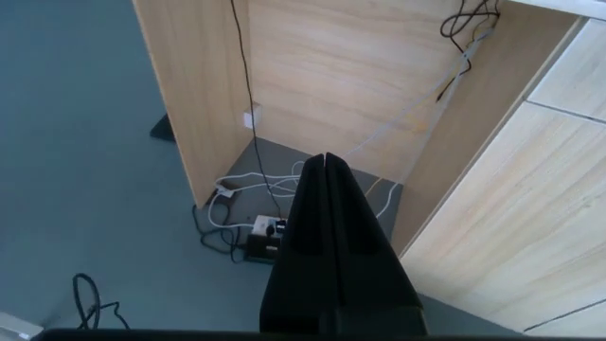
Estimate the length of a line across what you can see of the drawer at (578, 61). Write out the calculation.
Physical size ~ 12.7 cm
Endpoints: (566, 110), (588, 21)
Apparent size = sqrt((588 - 566)**2 + (110 - 21)**2) = 92 px
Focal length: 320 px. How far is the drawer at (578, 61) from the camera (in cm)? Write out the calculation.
Distance from the camera = focal length * physical size / apparent size = 320 * 12.7 / 92 = 44.2 cm
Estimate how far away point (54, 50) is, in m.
1.732
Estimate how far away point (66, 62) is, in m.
1.678
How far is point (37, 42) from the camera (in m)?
1.769
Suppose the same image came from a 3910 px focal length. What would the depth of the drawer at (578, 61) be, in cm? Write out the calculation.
Distance from the camera = focal length * physical size / apparent size = 3910 * 12.7 / 92 = 539.8 cm
